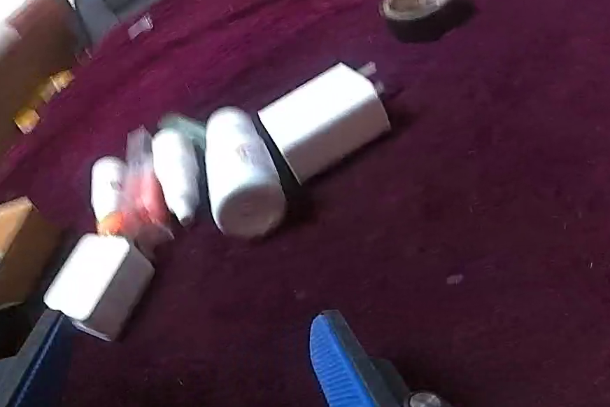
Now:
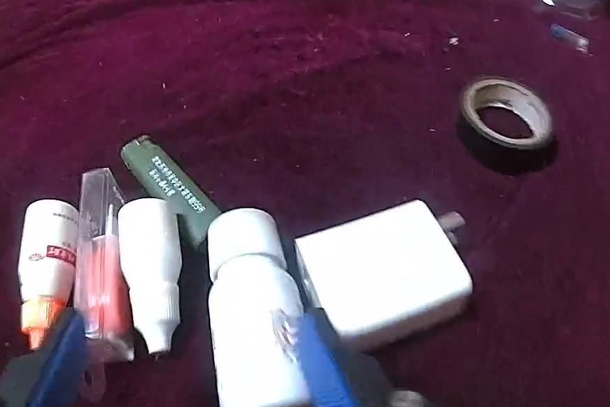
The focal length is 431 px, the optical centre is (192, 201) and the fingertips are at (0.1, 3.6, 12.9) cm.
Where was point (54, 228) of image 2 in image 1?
[111, 173]
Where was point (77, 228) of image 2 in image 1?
[128, 171]
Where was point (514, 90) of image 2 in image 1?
out of view
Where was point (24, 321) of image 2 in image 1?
[96, 234]
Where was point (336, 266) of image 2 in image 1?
[284, 117]
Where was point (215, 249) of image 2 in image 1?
[208, 141]
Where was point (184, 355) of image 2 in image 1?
[202, 219]
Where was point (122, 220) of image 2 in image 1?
[153, 149]
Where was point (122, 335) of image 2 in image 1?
[162, 219]
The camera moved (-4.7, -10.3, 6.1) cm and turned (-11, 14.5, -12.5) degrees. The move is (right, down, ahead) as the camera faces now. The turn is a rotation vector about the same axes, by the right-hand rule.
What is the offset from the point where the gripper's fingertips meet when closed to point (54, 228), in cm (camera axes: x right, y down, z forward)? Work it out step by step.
In image 1: (111, 173)
Lens distortion: small
Corrected for the turn = (111, 173) rotated by (11, -14.5, 12.5) degrees = (4, 50)
Shift in y = 50 - 228 = -178 px
Pixels from centre = 50 - 201 = -151 px
Depth = (focal length * move down - pixels from centre * move ahead) / shift = (431 * (-10.3) - (-151) * 6.1) / (-178) = (-4439.3 - (-921.1)) / (-178) = -3518.2 / (-178) = 19.8 cm
Right of the camera: about -6.6 cm
Down from the camera: about 1.3 cm
Offset = (right, down, depth) - fingertips = (-6.6, 1.3, 19.8) - (0.1, 3.6, 12.9) = (-6.7, -2.3, 6.9) cm
Between the fingers? no
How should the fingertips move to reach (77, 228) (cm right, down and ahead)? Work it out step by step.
In image 1: (128, 171)
Lens distortion: small
Corrected for the turn = (128, 171) rotated by (11, -14.5, 12.5) degrees = (24, 53)
Shift in y = 53 - 228 = -175 px
Pixels from centre = 53 - 201 = -148 px
Depth = (focal length * move down - pixels from centre * move ahead) / shift = (431 * (-10.3) - (-148) * 6.1) / (-175) = (-4439.3 - (-902.8)) / (-175) = -3536.5 / (-175) = 20.2 cm
Right of the camera: about -5.6 cm
Down from the camera: about 1.3 cm
Offset = (right, down, depth) - fingertips = (-5.6, 1.3, 20.2) - (0.1, 3.6, 12.9) = (-5.7, -2.3, 7.3) cm
Between the fingers? no
